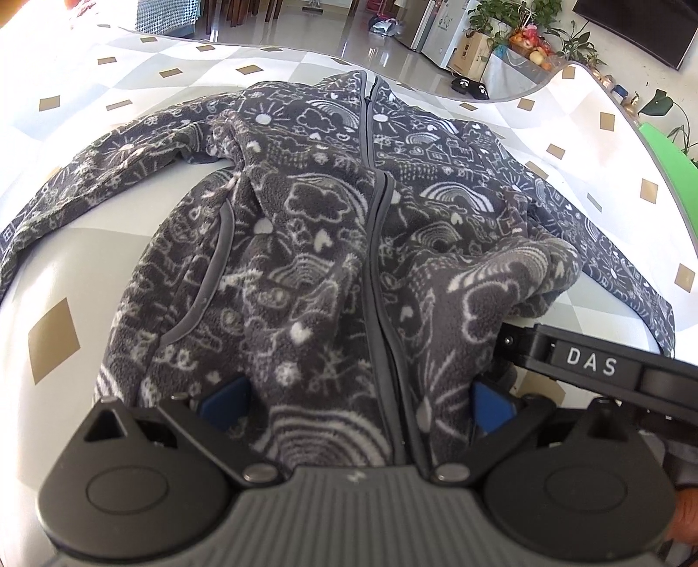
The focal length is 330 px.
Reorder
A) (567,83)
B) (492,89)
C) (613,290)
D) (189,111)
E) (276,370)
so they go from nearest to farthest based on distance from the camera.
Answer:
(276,370) → (189,111) → (613,290) → (567,83) → (492,89)

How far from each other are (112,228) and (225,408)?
0.18 metres

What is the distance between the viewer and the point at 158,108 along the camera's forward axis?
324mm

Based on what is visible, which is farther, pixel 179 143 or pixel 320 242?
pixel 179 143

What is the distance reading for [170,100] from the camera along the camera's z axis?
0.35 meters

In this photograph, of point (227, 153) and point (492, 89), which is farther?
point (492, 89)

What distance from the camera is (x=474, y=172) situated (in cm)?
32.1

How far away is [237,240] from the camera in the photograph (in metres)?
0.19

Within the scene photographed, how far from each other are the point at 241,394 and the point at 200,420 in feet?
0.16

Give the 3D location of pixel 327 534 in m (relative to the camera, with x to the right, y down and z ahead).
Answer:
(-0.005, 0.039, 0.044)

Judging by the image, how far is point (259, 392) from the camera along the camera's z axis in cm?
13.7

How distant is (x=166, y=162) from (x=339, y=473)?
0.901 ft

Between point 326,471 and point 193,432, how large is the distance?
0.04 metres

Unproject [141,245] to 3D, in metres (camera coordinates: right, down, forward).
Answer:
(-0.150, -0.039, 0.190)

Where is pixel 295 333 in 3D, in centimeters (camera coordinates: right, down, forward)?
(-2.8, 1.4, 14.8)

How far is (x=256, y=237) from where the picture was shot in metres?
0.19

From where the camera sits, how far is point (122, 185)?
20.4cm

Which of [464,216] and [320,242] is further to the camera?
[464,216]

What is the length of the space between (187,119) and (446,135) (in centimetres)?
30.5

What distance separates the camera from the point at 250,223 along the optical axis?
7.74 inches

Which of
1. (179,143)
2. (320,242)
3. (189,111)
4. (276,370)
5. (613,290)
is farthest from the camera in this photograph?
(613,290)

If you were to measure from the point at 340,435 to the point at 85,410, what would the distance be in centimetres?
14.2

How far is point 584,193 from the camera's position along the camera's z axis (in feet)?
1.60
